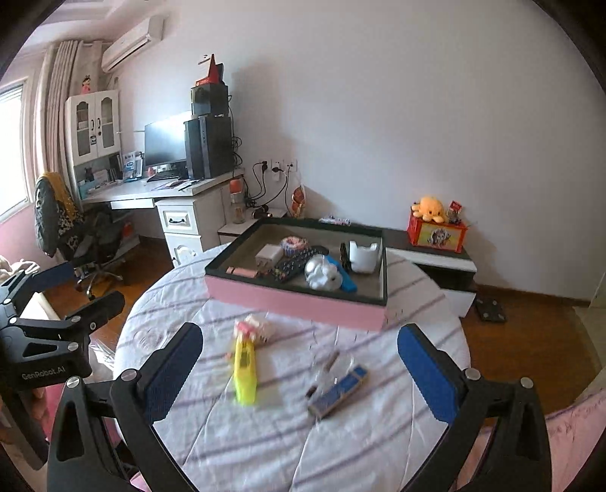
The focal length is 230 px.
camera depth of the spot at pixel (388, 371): 9.6 inches
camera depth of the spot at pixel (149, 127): 50.8 inches
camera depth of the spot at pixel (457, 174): 42.9 inches
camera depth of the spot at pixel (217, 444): 6.6 inches
